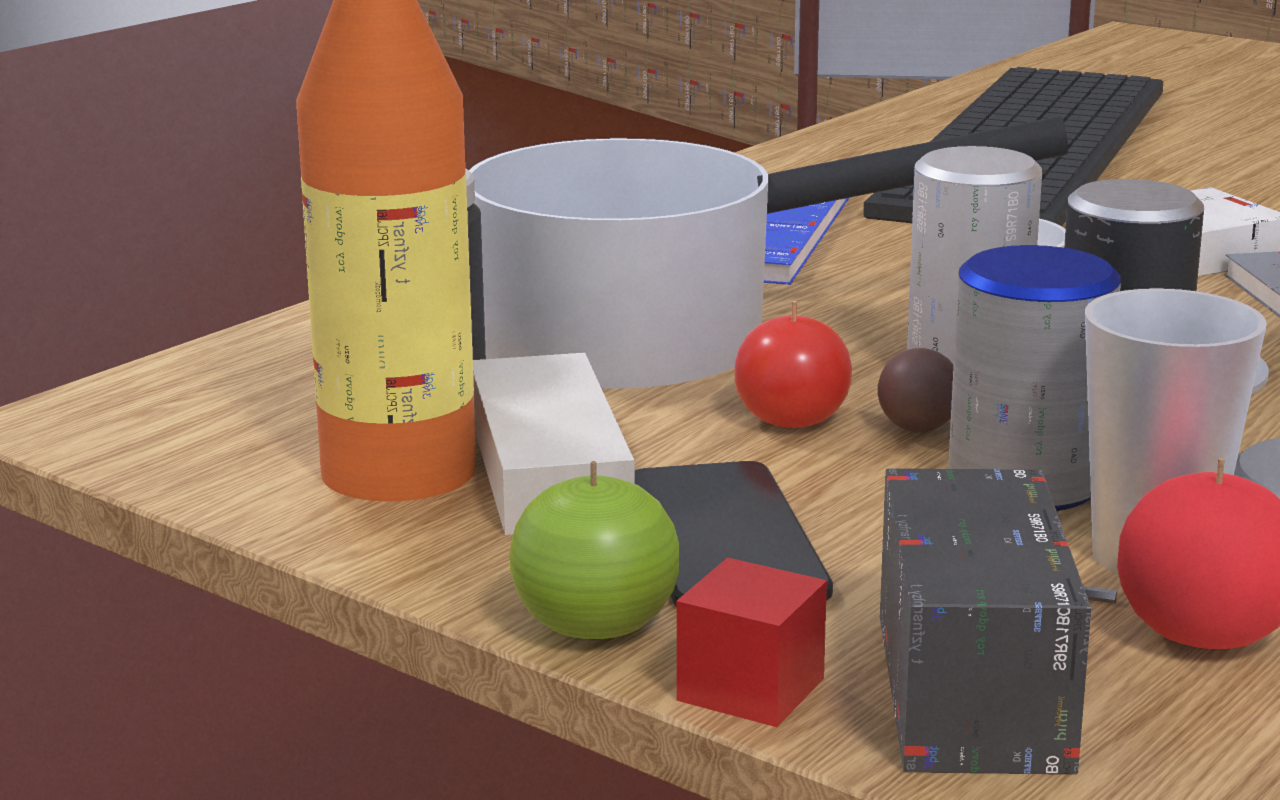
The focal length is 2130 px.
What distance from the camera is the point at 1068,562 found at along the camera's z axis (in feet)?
2.576

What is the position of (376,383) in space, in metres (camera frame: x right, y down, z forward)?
(-0.122, -0.008, 0.987)

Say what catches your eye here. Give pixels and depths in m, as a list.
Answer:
- block (543, 427): 1.007 m
- pot (659, 268): 1.123 m

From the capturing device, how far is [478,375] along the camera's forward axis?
3.518 ft

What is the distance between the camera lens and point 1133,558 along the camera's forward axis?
85.2 centimetres

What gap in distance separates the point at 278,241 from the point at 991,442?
3337mm

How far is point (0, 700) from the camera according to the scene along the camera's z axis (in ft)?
8.179

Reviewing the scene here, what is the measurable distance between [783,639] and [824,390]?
0.929 feet

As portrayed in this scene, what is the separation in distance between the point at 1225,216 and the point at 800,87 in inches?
69.58

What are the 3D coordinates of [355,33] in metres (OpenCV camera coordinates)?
(-0.126, -0.163, 0.943)

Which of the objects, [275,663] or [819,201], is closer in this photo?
[819,201]

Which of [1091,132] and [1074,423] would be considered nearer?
[1074,423]

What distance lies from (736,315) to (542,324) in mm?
108

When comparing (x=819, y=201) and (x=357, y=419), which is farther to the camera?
(x=819, y=201)

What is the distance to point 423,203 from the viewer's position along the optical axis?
96.2cm

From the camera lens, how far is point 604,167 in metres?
1.269

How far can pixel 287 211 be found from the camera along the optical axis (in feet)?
14.376

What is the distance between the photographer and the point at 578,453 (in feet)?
3.206
